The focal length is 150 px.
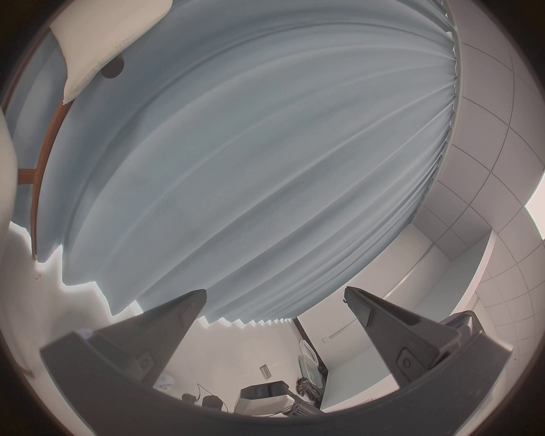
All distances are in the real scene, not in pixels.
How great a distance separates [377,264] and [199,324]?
250.8 centimetres

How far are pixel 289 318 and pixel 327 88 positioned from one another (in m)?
2.635

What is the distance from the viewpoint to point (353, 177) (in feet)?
1.423

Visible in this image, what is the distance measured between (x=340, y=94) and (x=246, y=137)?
27.6cm

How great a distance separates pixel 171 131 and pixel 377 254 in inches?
102.50

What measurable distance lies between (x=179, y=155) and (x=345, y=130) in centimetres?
36.5

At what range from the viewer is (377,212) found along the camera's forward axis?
0.776 m

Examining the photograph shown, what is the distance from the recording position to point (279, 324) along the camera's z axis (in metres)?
1.692

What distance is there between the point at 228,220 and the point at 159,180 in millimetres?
165

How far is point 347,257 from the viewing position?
103.5 centimetres

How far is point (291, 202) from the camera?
16.70 inches

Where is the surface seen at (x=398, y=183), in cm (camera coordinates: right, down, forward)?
(74.6, -20.7, 69.7)

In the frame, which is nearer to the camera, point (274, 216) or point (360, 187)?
point (274, 216)

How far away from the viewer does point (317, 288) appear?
4.278ft

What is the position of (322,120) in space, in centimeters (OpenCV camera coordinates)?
(11.5, -23.1, 29.7)

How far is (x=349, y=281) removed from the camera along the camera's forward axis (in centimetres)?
209.1

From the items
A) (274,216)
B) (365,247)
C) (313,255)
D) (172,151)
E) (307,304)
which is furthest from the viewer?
(307,304)

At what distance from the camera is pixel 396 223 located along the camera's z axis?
4.269 ft

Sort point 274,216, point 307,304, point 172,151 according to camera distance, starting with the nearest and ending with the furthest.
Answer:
point 172,151 → point 274,216 → point 307,304

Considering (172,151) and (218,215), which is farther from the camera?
(218,215)

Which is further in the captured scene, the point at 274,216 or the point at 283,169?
the point at 274,216

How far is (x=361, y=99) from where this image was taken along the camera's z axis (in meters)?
0.295

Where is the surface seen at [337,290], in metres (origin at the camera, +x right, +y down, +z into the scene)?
(1.040, 1.166, 2.109)
